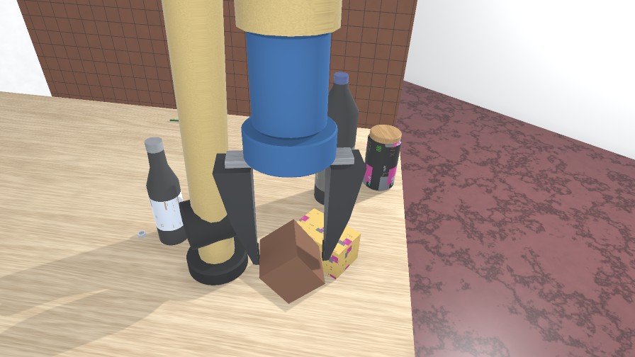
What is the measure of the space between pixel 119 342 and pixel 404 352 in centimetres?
46.1

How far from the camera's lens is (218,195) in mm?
629

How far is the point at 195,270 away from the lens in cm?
71.7

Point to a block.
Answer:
(290, 262)

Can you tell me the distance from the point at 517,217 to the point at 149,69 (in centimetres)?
189.6

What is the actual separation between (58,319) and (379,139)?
2.352ft

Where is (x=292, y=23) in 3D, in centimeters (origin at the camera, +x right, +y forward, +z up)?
(-1.4, 22.1, 8.8)

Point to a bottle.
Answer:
[164, 194]

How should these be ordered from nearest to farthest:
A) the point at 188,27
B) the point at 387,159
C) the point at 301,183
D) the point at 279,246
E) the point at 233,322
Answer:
the point at 279,246 → the point at 188,27 → the point at 233,322 → the point at 387,159 → the point at 301,183

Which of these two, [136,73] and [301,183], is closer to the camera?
[301,183]

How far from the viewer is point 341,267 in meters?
0.754

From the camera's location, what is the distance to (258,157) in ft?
0.891

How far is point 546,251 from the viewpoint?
186.1cm

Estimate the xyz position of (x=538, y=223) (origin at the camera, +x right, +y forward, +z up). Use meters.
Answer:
(1.149, 2.027, -0.233)

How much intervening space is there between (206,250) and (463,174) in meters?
1.995

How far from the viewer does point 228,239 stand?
0.716 meters

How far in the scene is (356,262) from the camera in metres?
0.794

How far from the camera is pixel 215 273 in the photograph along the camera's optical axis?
0.712m

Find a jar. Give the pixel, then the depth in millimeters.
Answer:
(382, 156), 936 millimeters

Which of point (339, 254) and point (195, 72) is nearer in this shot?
point (195, 72)
